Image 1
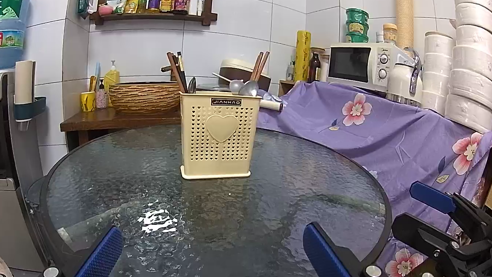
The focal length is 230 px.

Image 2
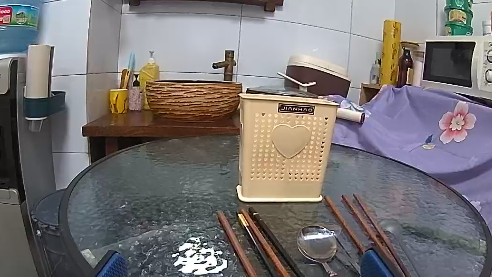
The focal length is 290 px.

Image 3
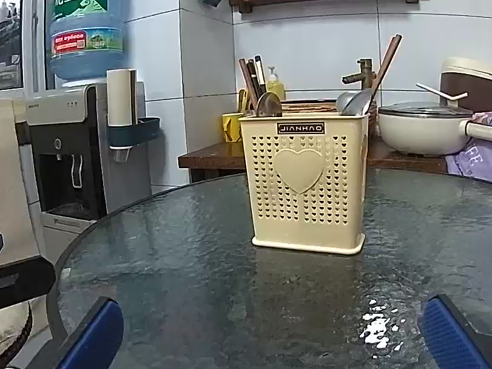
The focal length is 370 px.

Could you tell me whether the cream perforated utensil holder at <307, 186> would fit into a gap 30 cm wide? Yep.
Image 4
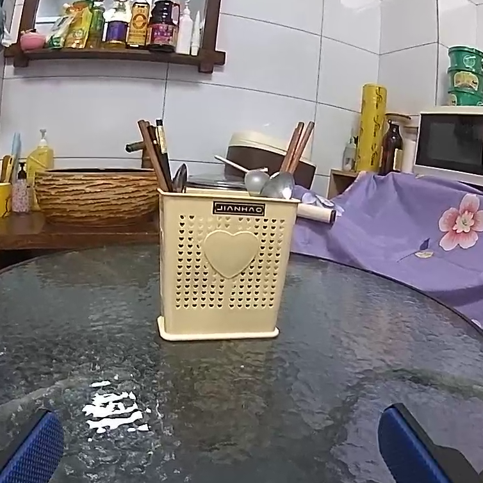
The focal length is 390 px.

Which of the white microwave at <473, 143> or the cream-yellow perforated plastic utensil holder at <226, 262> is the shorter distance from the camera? cream-yellow perforated plastic utensil holder
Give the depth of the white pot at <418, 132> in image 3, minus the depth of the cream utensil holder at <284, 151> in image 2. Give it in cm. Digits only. 49.8
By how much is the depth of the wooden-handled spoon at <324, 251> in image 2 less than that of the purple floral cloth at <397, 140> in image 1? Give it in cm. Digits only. 31.7
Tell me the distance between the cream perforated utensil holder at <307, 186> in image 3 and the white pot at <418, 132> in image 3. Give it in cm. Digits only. 62.6
